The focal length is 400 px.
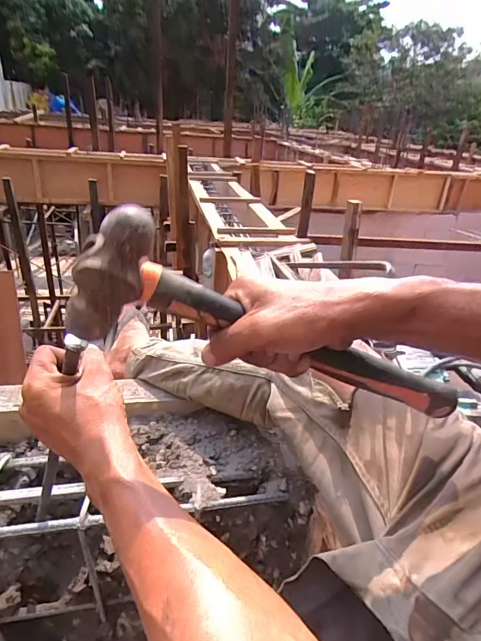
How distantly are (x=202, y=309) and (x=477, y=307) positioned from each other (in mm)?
206

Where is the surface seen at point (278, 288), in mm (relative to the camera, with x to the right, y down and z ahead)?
(30, -25, 309)

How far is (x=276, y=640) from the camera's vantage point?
0.699ft

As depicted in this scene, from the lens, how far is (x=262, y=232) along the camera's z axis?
1.514 m

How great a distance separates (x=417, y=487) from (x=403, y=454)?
34 millimetres

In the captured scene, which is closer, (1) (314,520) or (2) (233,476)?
(1) (314,520)

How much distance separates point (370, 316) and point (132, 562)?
0.758 feet

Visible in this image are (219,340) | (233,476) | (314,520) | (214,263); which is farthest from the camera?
(214,263)

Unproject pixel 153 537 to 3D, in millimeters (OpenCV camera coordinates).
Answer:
(-57, 141, 260)

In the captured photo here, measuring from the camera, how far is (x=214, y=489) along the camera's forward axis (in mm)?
580

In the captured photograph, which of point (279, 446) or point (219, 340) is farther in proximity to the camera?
point (279, 446)

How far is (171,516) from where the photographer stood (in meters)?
0.277

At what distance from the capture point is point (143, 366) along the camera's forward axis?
717 mm

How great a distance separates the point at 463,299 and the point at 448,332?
27mm

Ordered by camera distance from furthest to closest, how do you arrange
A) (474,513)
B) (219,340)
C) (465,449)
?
(465,449)
(474,513)
(219,340)

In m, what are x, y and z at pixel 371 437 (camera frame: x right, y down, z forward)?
(0.147, 0.132, 0.451)

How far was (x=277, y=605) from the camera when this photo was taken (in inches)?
9.29

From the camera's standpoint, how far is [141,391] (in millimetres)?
698

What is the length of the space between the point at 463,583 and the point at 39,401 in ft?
1.237

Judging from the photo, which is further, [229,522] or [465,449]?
[229,522]

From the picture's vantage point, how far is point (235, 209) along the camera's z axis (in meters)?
1.997

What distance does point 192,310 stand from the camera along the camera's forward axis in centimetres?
29.6

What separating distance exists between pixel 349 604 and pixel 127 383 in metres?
0.482
